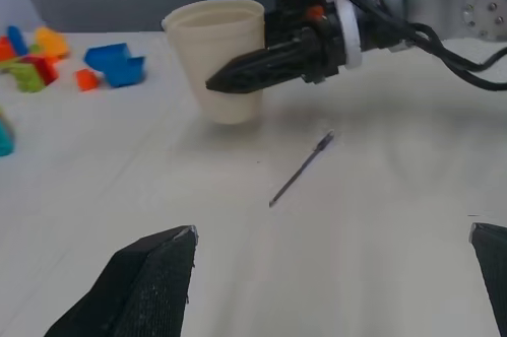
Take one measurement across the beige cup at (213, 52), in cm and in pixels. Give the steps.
Physical size ≈ 9.4 cm
Edges: (213, 0), (213, 119)
Size in pixels = 119 - 0 = 119 px
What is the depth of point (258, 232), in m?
0.286
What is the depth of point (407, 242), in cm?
26.7
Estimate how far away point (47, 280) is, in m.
0.276
